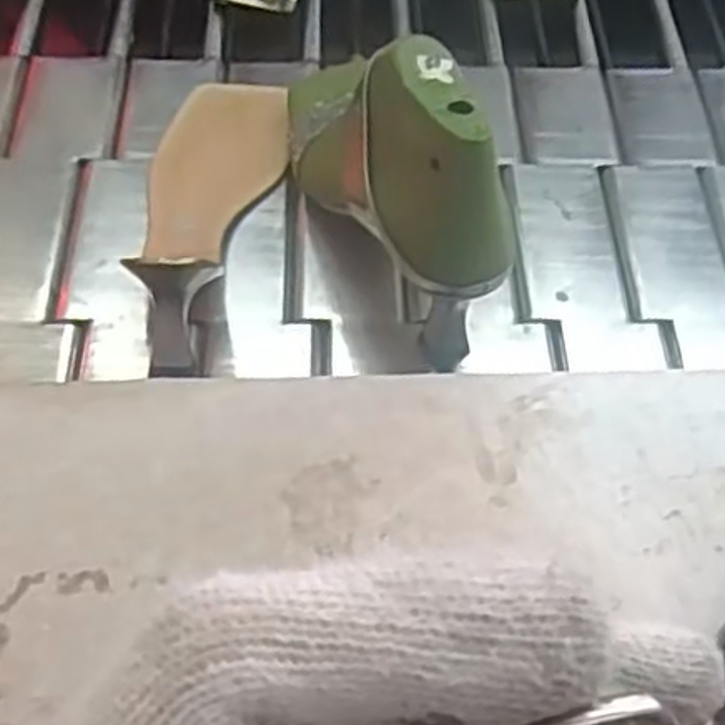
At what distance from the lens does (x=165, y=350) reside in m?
0.503

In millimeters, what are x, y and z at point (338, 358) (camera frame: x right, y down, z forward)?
(-14, -1, 599)

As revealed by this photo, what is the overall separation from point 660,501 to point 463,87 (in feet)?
0.675

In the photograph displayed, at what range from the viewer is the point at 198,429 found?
0.433 m

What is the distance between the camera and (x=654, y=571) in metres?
0.403

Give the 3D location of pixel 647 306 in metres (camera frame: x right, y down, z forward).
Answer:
(0.163, -0.031, 0.562)

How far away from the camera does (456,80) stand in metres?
0.465

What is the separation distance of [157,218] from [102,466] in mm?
196

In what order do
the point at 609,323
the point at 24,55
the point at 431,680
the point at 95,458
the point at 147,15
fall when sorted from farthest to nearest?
1. the point at 147,15
2. the point at 24,55
3. the point at 609,323
4. the point at 95,458
5. the point at 431,680

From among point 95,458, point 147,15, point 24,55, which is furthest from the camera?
point 147,15

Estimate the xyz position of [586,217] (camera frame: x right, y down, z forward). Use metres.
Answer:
(0.135, -0.087, 0.602)

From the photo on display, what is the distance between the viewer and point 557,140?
64.0 cm

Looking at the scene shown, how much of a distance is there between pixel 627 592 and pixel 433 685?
0.297m

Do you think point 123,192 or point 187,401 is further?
point 123,192

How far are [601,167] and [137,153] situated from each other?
289mm

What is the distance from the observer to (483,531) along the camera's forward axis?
41.1 cm

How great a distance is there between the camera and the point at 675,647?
0.486ft

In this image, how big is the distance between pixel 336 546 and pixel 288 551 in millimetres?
20

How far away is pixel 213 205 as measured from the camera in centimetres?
58.1

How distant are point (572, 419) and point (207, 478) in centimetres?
16.4

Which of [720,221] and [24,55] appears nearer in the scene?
[720,221]

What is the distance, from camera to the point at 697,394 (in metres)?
0.456

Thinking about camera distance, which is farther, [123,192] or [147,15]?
[147,15]
